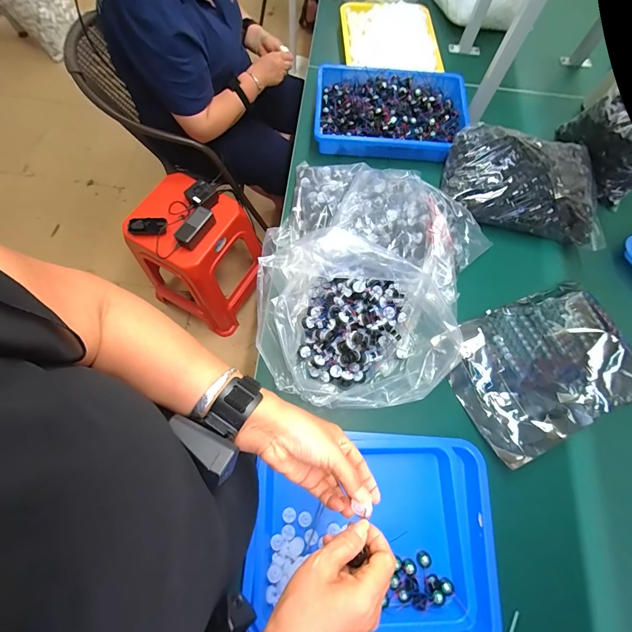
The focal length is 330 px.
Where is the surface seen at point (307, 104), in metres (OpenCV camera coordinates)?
(-0.022, -0.562, 0.868)

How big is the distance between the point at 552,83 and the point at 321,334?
1142 mm

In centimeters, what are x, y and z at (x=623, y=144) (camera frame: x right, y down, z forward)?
(66.6, -37.1, 70.6)

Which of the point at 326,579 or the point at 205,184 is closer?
the point at 326,579

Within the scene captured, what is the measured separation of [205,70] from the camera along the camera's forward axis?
0.887 metres

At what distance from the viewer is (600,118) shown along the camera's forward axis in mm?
727

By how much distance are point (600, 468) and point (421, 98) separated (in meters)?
0.953

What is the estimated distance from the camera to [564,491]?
2.038 feet

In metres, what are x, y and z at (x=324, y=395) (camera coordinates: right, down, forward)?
(0.015, 0.140, 0.579)

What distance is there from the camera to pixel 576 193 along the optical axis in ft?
2.266

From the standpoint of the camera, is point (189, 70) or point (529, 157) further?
point (189, 70)

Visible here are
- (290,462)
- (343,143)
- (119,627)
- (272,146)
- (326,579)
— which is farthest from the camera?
(272,146)

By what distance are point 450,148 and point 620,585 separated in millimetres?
953

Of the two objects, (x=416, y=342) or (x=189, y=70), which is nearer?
(x=416, y=342)

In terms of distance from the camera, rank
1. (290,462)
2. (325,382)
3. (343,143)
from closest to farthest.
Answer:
(290,462) → (325,382) → (343,143)

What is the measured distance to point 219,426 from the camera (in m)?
0.304

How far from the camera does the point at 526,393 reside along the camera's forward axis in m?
0.607

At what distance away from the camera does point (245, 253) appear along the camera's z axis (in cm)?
158.7

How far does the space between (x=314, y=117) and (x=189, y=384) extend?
2.449ft

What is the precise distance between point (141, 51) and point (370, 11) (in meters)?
0.689

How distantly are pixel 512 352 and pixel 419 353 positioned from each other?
187mm

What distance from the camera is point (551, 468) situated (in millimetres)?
647

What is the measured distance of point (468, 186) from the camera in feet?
2.304
